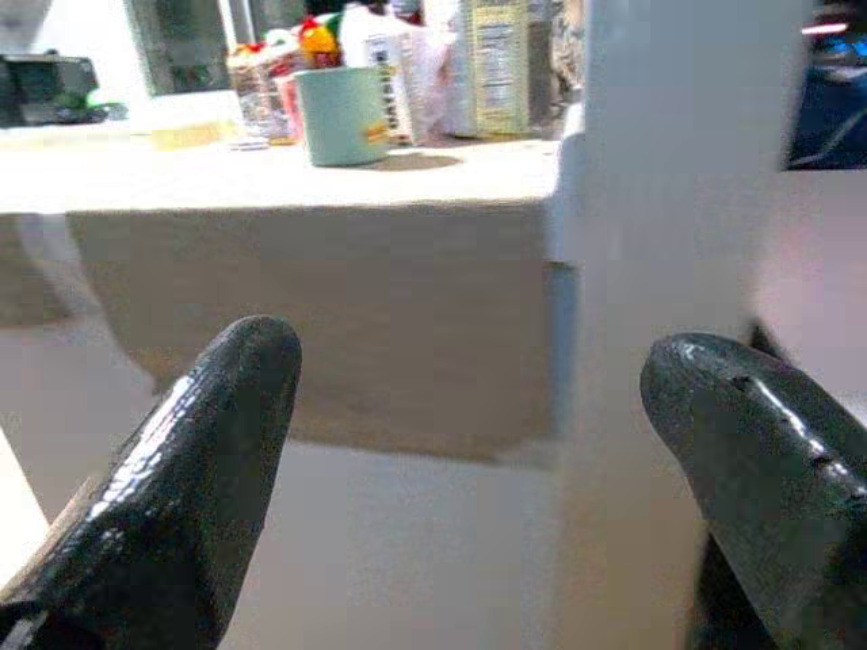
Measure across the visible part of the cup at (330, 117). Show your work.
Physical size ~ 6.9 cm
Endpoints: (303, 122), (382, 109)
Size in pixels = sqrt((382 - 303)**2 + (122 - 109)**2) = 80 px
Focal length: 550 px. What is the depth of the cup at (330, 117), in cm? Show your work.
Distance from the camera = focal length * physical size / size in pixels = 550 * 6.9 / 80 = 47.4 cm
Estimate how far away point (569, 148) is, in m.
0.28
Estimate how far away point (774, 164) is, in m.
0.26
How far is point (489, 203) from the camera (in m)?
0.29
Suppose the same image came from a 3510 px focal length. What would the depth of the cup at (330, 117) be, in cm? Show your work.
Distance from the camera = focal length * physical size / size in pixels = 3510 * 6.9 / 80 = 302.7 cm
